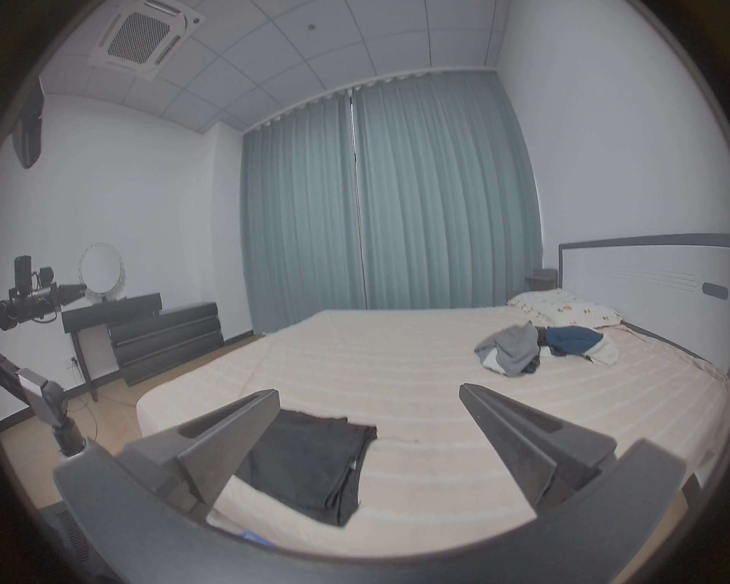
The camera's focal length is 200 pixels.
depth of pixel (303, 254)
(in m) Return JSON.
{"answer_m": 2.02}
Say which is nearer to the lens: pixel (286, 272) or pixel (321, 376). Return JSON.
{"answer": "pixel (321, 376)"}
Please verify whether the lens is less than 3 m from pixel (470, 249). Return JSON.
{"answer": true}
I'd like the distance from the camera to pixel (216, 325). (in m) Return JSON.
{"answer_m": 1.93}
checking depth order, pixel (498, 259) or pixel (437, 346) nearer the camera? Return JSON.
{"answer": "pixel (437, 346)"}
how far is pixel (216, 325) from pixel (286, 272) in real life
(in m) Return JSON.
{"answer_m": 1.05}
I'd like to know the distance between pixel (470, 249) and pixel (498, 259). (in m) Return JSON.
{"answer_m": 0.27}
